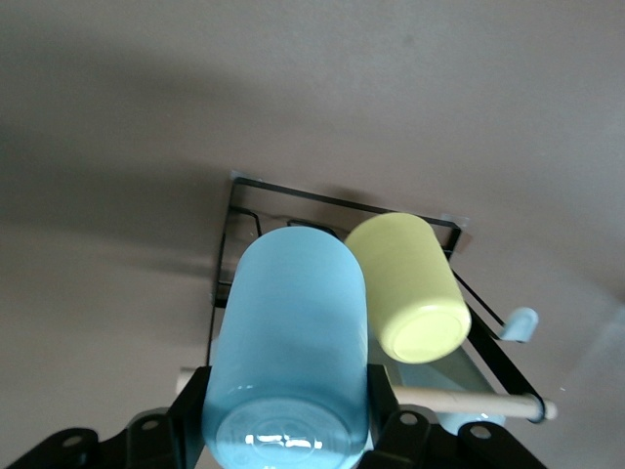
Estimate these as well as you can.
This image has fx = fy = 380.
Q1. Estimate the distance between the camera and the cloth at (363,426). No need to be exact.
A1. can't see any cloth

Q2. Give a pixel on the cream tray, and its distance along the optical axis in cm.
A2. not visible

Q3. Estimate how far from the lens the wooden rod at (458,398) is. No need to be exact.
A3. 26 cm

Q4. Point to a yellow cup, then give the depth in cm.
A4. (410,289), 24 cm

